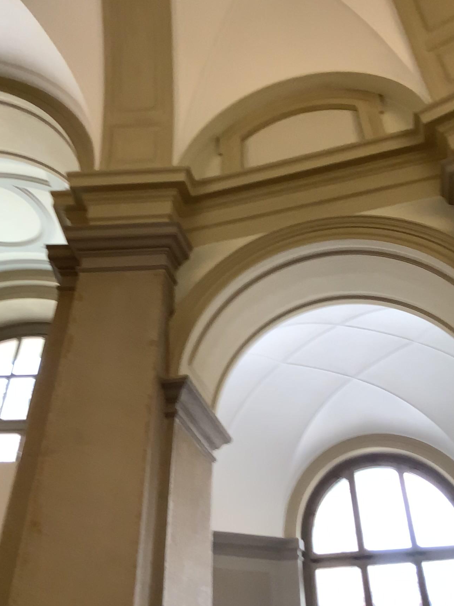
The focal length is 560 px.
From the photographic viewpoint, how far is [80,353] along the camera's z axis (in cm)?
314

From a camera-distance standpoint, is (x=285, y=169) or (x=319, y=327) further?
(x=319, y=327)

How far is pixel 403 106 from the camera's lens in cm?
385

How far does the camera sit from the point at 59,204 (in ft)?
13.0

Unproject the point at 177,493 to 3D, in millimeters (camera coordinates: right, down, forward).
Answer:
(-264, 1018, 3013)

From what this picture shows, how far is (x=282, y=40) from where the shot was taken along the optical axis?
4320 millimetres

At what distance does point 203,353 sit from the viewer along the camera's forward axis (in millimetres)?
3621

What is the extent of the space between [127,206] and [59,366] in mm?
1263

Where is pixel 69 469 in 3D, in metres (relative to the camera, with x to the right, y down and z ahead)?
(-0.77, 0.81, 2.74)

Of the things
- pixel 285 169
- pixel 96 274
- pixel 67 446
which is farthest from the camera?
pixel 285 169

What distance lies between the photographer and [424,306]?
3.59 meters

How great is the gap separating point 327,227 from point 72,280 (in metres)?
1.64

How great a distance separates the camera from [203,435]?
3.41m

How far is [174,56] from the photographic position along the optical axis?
4.31 m

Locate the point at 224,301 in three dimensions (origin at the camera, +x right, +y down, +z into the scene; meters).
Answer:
(-0.01, -0.01, 3.60)

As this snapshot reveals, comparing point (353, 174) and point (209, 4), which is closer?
point (353, 174)

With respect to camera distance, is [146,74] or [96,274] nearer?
[96,274]

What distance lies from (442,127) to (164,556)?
2.96 m

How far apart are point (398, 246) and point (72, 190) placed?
223cm

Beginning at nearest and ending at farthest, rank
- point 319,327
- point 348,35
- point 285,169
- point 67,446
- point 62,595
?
point 62,595 < point 67,446 < point 285,169 < point 348,35 < point 319,327

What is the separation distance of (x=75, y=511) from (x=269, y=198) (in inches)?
89.2

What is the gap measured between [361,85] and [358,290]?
1.55 metres

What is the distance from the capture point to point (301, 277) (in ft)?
12.2
